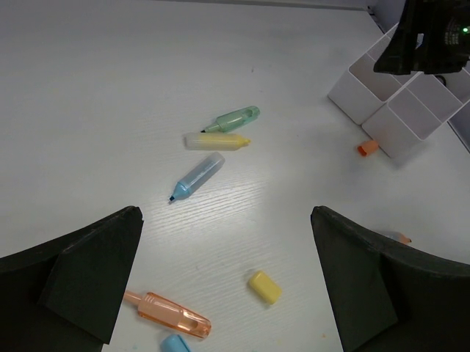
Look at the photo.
[INFO] object length the yellow cap (metres): 0.043
[INFO] the yellow cap breadth (metres): 0.024
[INFO] the orange highlighter camera range (metres): 0.316
